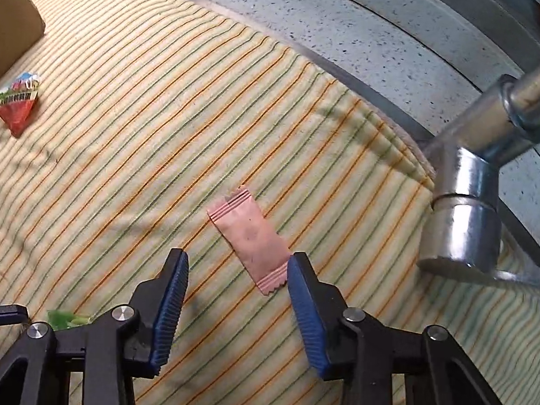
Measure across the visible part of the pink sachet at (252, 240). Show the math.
Real size ≈ 2.2 cm
Edges: (235, 253), (272, 227)
Size in pixels = √((272 − 235)² + (253 − 227)²) = 45 px
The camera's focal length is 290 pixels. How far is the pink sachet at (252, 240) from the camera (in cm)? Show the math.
Distance from the camera = focal length × real size ÷ size in pixels = 290 × 2.2 ÷ 45 = 14.2 cm
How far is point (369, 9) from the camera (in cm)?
22.6
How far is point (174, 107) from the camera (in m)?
0.163
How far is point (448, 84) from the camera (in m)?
0.198
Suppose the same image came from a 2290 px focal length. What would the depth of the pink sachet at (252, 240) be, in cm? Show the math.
Distance from the camera = focal length × real size ÷ size in pixels = 2290 × 2.2 ÷ 45 = 112.0 cm
